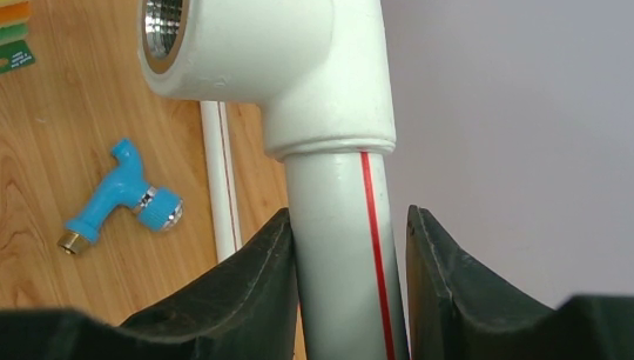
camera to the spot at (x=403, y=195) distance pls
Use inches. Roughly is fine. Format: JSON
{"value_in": 24}
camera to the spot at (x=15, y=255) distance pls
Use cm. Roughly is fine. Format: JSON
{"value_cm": 42}
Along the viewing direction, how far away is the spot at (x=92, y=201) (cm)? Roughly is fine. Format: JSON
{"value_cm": 44}
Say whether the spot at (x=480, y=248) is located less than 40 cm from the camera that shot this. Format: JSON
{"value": false}
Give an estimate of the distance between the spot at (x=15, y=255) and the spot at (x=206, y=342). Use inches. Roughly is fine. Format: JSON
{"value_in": 17}
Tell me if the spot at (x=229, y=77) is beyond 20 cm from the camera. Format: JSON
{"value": false}
